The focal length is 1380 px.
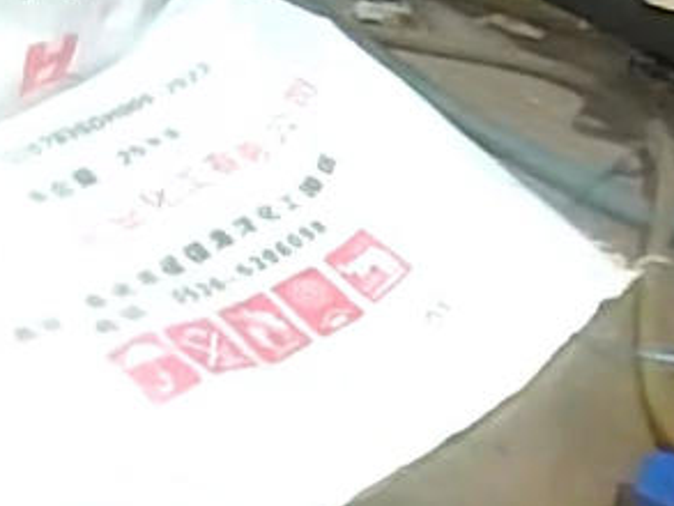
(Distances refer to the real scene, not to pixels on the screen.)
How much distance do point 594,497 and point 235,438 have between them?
0.835 ft

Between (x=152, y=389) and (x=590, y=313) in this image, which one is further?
(x=590, y=313)

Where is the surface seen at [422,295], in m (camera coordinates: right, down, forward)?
(0.066, 0.033, 1.107)

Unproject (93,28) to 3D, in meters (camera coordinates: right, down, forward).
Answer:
(-0.215, -0.198, 1.197)

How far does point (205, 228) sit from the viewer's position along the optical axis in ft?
3.782

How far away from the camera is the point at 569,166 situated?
1.204 meters

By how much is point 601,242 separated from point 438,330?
160 mm

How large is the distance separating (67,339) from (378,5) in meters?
0.488

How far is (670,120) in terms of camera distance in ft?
4.088

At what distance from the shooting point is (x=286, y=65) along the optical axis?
126.3 cm

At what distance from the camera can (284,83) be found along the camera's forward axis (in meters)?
1.253

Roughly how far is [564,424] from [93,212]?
421mm

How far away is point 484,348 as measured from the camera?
3.503 ft

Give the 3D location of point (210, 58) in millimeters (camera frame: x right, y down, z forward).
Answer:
(-119, -182, 1279)

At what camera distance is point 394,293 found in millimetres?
1108

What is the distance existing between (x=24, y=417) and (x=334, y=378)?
0.235 m

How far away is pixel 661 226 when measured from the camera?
113.6 centimetres

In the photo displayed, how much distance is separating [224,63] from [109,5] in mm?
133

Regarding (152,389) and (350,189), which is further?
(350,189)

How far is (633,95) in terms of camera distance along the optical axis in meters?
1.269
